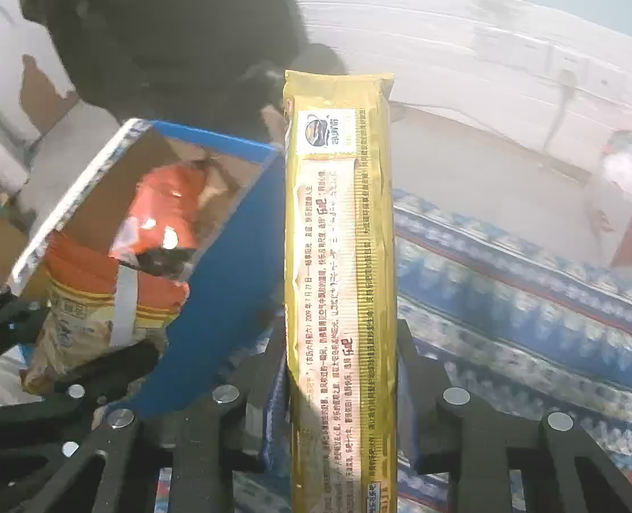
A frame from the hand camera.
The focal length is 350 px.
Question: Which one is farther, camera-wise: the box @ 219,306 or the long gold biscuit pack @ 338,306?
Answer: the box

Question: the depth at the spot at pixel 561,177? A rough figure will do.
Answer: 711 millimeters

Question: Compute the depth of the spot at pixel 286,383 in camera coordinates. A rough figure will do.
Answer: 97 millimeters

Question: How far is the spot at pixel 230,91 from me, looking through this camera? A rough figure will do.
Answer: 818 millimeters

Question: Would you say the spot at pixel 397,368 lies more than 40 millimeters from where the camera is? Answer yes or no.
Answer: yes

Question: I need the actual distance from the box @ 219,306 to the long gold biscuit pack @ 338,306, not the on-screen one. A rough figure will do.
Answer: 200 millimeters

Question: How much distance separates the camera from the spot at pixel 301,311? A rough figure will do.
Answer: 99 millimeters

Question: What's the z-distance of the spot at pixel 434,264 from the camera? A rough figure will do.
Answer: 308 millimeters

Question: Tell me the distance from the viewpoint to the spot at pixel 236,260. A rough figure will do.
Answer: 275 millimeters

